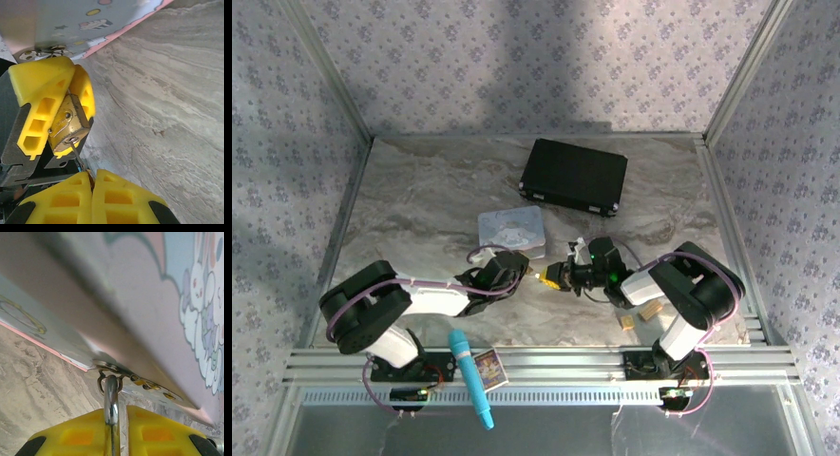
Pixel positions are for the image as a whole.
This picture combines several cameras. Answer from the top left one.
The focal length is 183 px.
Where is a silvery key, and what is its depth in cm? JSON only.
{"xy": [76, 152], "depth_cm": 11.8}
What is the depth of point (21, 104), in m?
0.096
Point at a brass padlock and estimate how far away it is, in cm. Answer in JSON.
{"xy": [71, 122], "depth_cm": 10.7}
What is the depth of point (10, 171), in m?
0.109
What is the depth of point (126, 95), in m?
0.148
